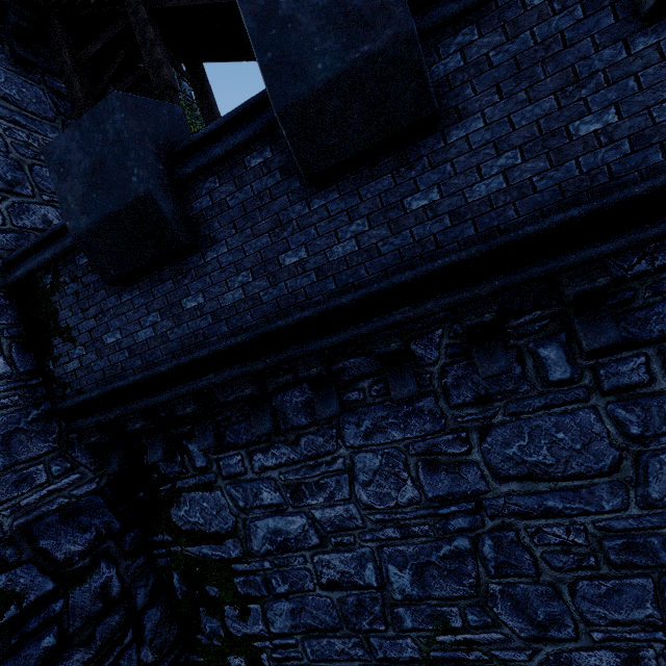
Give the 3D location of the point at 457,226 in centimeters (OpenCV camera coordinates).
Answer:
(122, -104, 326)

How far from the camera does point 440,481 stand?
13.4 ft

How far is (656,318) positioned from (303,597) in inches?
221

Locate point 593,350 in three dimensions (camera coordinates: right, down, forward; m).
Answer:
(2.57, 0.17, 3.28)

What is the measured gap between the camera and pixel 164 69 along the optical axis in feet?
20.1

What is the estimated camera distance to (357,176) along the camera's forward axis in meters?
3.50

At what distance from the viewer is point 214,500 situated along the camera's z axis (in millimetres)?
5145

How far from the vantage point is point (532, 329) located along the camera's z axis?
3.60 m

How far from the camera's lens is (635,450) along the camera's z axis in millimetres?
3436

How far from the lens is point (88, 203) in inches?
156

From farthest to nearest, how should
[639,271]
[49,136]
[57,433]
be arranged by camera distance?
1. [49,136]
2. [57,433]
3. [639,271]

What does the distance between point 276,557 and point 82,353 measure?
164 inches

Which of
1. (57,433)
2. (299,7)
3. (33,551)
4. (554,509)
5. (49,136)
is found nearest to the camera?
(299,7)

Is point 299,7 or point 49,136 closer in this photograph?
point 299,7

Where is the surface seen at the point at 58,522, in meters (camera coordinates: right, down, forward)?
(-4.07, 2.82, 4.94)

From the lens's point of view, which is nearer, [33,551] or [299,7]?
[299,7]

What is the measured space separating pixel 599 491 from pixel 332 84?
490 centimetres

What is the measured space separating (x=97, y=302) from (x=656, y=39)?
21.7 feet

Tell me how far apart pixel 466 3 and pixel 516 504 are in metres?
5.07

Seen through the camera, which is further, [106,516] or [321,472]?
[106,516]

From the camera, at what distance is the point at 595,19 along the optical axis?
2.78 meters

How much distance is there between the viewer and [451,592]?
418cm

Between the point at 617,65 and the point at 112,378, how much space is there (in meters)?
6.60
